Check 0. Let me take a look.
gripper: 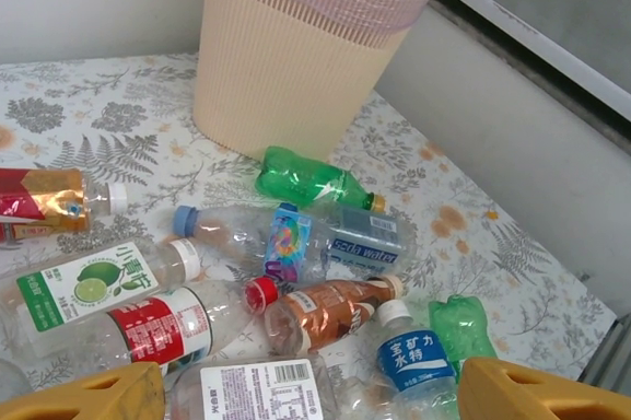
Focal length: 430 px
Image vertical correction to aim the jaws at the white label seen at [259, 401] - Down
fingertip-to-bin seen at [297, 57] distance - 40.2cm
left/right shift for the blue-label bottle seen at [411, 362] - Right 9.3cm
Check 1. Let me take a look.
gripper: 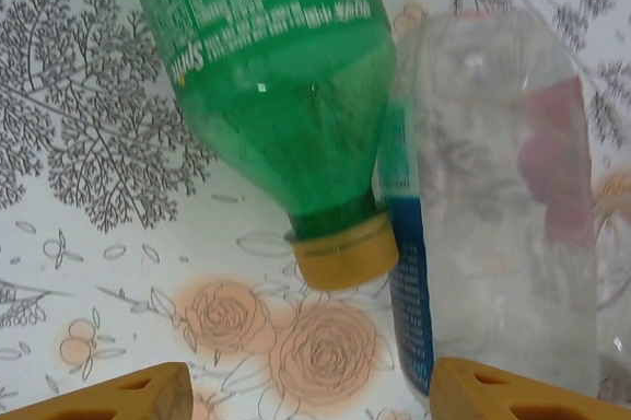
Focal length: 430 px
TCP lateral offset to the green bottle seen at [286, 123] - Left 0.6cm
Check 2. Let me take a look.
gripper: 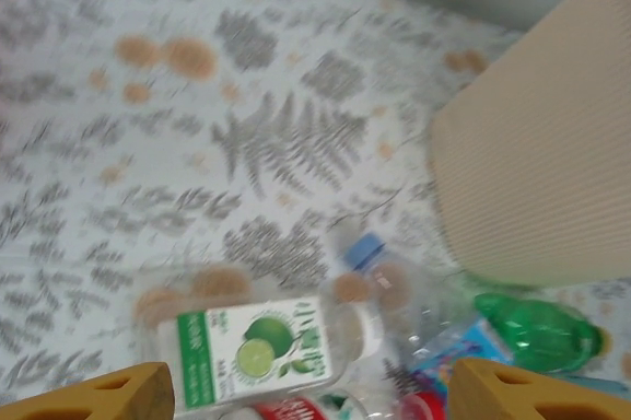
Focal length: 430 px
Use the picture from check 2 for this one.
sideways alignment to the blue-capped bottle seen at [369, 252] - Right 4.6cm
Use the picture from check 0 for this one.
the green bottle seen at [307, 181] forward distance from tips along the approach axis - 40.8cm
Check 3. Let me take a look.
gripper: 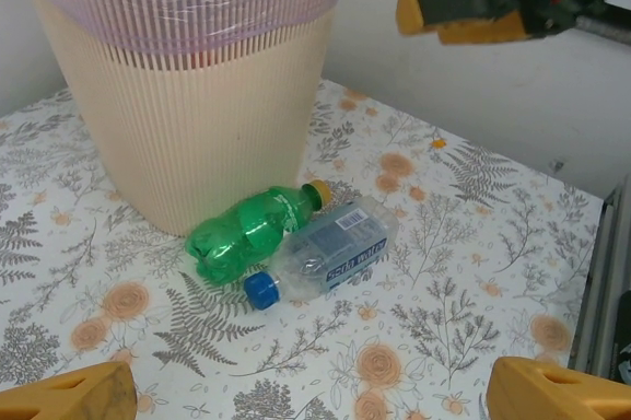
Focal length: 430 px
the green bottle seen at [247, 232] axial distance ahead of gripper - 28.7cm
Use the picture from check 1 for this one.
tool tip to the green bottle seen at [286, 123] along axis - 3.5cm
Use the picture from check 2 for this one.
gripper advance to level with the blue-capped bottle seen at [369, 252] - 21.7cm
